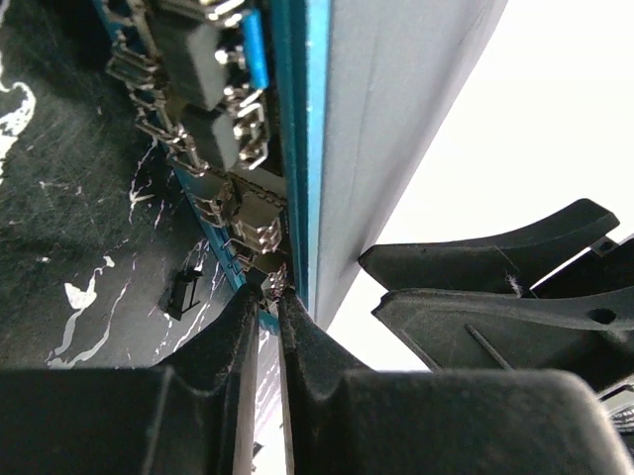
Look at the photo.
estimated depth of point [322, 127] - 68 millimeters
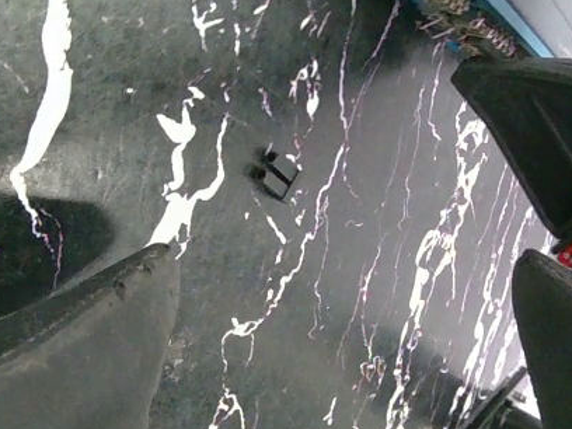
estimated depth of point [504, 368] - 598 millimeters
